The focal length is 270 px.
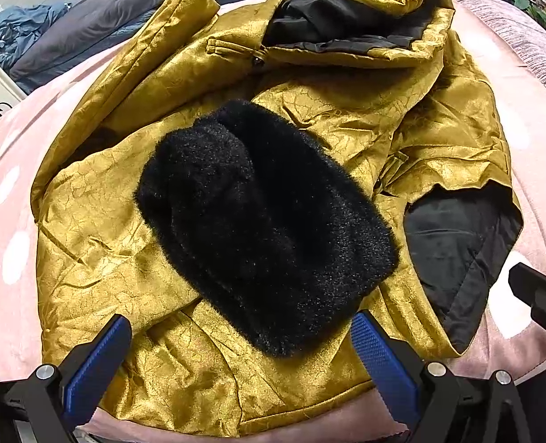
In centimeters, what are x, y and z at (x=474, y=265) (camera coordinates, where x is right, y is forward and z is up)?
(17.1, 18.3, -3.3)

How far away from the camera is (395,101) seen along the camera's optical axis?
20.1 centimetres

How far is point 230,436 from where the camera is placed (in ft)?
0.51

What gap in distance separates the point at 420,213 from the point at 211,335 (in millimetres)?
197

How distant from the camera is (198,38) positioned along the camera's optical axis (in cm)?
21.8

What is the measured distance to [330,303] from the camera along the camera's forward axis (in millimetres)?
148

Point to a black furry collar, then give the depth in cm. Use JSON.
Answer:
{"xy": [265, 225], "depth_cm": 16.3}

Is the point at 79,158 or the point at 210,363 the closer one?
the point at 210,363

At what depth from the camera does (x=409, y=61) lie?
0.16 metres

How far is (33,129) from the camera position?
1.090ft

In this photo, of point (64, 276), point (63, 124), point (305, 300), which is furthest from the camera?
point (63, 124)

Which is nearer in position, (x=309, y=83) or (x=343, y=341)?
(x=343, y=341)

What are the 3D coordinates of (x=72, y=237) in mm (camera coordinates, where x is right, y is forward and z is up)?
(-170, 188, -12)

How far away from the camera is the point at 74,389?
0.05m

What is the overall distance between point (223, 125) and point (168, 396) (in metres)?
0.21

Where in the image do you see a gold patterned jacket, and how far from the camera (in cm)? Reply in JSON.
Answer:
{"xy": [101, 232], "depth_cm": 20.3}

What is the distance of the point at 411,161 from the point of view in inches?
9.24

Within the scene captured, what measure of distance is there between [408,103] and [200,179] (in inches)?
7.27

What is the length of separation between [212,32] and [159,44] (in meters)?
0.05
